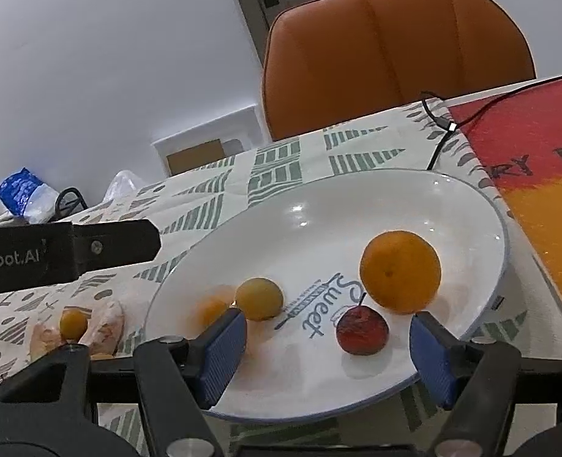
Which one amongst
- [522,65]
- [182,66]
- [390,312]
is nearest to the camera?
[390,312]

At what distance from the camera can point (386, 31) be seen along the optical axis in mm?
755

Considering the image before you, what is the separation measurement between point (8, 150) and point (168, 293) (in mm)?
2107

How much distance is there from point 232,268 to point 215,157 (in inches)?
61.75

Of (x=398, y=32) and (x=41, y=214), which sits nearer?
(x=398, y=32)

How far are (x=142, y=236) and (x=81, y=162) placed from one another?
77.42 inches

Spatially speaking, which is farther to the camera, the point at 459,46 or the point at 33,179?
the point at 33,179

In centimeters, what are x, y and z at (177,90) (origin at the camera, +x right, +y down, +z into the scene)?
(-42.4, -54.8, 174.7)

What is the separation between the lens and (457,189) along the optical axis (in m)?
0.257

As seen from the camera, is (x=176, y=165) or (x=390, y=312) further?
(x=176, y=165)

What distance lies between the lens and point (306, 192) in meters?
0.332

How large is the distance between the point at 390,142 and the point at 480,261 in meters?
0.260

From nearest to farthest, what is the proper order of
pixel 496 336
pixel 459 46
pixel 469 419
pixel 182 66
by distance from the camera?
pixel 469 419 → pixel 496 336 → pixel 459 46 → pixel 182 66

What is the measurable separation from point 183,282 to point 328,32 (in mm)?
609

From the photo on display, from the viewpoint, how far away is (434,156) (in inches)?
14.64

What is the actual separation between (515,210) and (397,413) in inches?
7.00

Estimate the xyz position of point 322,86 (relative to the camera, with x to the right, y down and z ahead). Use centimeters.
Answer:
(6.9, -24.0, 74.6)

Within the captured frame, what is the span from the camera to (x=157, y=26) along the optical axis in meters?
1.626

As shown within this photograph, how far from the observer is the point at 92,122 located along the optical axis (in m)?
1.833

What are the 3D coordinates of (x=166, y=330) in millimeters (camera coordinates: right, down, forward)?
(-66, 58, 253)

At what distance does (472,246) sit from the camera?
22.4 cm

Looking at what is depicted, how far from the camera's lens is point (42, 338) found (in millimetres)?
326

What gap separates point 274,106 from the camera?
2.377 feet
